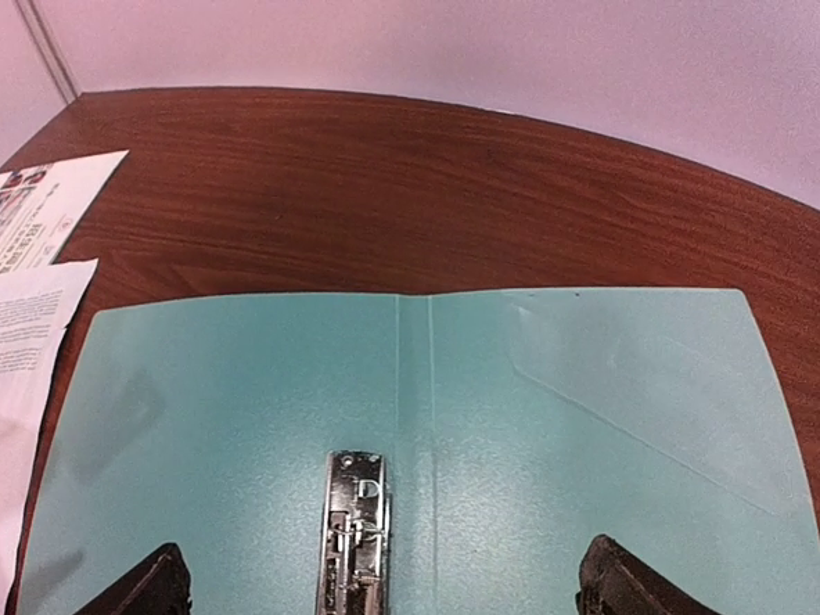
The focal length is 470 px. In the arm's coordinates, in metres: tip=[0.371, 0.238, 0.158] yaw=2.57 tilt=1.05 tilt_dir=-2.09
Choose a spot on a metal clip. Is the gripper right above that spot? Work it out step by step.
Metal clip: at (353, 585)
Spot straight below the gripper: (412, 599)
Gap right in the image: about -0.027 m
Gap up in the image: about 0.007 m
Image right, in the arm's axes = (cos(yaw), sin(yaw)) = (cos(2.57), sin(2.57)) = (-0.841, 0.541)
Image up, in the arm's axes = (-sin(yaw), cos(yaw)) = (-0.541, -0.841)
Move = gap right * image right + gap up * image up = -0.027 * (-0.841, 0.541) + 0.007 * (-0.541, -0.841) = (0.019, -0.020) m
Target = tip + move = (0.371, 0.238) + (0.019, -0.020) = (0.390, 0.218) m
Length of the move = sqrt(0.019^2 + (-0.020)^2) = 0.028 m
Lined up (within 0.02 m)? 0.028 >= 0.02, so no
